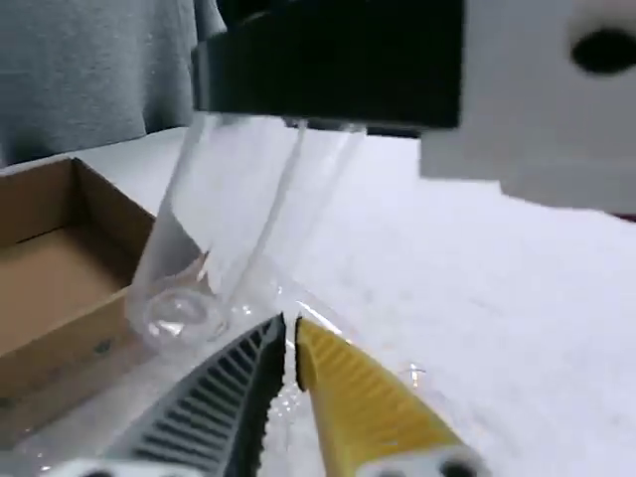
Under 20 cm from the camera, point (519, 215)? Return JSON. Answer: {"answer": false}
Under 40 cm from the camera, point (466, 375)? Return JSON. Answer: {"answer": true}
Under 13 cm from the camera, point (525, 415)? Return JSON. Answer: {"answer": false}
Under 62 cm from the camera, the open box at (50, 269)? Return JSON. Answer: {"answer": true}
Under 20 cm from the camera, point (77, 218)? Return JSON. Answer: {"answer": false}
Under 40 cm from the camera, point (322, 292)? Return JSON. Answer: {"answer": true}
